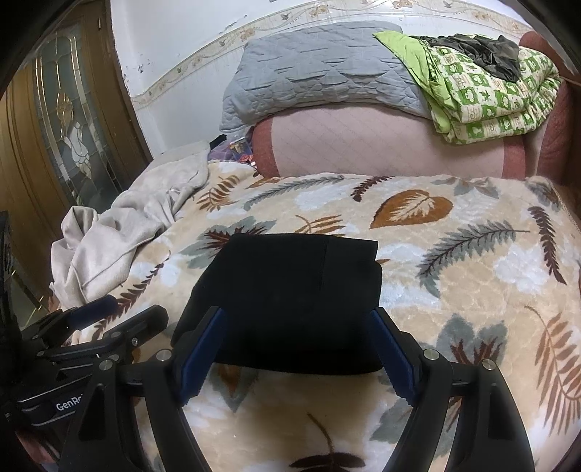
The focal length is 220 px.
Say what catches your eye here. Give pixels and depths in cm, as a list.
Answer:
- pants (291, 294): 20.9 cm
- pink cushion (381, 145): 45.7 cm
- grey quilt (320, 69): 40.2 cm

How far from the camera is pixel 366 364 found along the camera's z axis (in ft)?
0.543

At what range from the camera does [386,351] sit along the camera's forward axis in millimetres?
89

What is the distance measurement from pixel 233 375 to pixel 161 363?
6.01 inches

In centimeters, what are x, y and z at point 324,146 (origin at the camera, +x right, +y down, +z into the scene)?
(7.2, -26.0, 51.6)

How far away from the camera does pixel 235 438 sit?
0.460 feet

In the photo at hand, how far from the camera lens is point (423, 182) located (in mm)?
402

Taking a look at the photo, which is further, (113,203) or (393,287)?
(113,203)

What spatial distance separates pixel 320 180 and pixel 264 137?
234 mm

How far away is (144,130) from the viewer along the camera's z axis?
37.15 inches

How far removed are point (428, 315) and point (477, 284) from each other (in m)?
0.080

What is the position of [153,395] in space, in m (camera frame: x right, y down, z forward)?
(-0.047, 0.048, 0.051)

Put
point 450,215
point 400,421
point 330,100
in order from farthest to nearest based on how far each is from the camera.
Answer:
point 330,100 > point 450,215 > point 400,421

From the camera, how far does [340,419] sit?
0.476ft

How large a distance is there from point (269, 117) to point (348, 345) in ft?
2.025

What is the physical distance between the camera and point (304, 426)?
0.480 feet

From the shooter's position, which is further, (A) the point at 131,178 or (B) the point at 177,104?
(A) the point at 131,178

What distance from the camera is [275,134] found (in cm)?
55.6
